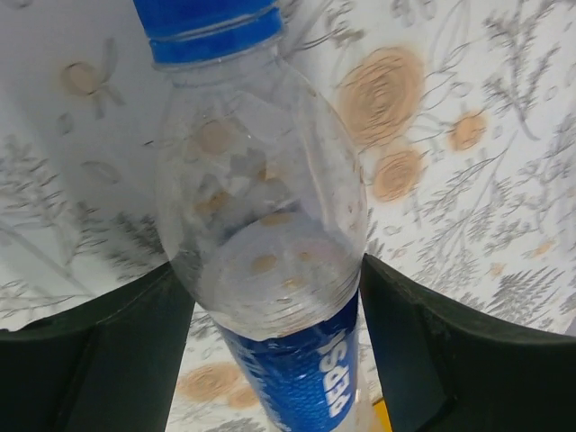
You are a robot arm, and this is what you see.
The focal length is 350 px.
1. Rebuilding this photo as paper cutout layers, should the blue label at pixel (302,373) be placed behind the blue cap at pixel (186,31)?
Yes
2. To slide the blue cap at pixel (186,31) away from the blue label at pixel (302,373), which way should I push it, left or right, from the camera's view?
Left
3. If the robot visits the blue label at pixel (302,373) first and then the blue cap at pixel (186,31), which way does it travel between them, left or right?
Left
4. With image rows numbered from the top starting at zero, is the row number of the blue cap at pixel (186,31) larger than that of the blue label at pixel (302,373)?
No
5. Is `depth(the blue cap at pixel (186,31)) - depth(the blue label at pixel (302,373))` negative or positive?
Negative
